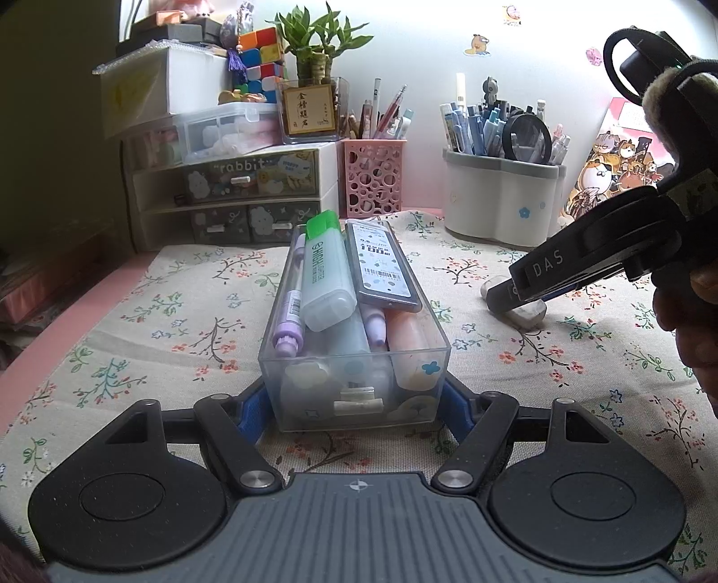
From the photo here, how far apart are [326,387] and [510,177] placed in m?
0.28

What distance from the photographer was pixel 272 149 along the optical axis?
296mm

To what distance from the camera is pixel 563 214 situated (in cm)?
41.0

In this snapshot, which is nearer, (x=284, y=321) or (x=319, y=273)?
(x=284, y=321)

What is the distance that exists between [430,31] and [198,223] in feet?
1.24

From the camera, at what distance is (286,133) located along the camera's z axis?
0.35 metres

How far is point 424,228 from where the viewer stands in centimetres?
36.0

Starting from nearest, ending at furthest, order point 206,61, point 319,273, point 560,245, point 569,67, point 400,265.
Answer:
point 560,245 → point 319,273 → point 400,265 → point 206,61 → point 569,67

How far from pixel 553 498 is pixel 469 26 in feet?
1.63

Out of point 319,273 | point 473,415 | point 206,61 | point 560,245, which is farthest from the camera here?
point 206,61

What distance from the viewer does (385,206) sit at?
0.40m

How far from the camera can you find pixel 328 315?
0.447 feet

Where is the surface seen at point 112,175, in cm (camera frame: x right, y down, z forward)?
(-29.8, -15.6, 30.7)

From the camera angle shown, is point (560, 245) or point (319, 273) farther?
point (319, 273)

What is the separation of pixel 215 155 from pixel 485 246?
0.931 feet

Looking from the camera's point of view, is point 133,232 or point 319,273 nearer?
point 319,273

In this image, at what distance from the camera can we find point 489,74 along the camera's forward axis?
1.127 ft

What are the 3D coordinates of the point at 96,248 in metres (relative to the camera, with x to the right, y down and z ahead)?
(-0.435, -0.091, 0.431)

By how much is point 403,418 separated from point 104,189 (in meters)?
0.46

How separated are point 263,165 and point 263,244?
81mm

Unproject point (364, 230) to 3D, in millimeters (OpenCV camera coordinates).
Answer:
(5, -47, 215)

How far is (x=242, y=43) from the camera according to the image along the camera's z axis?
11.59 inches

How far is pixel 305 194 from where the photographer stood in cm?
29.9
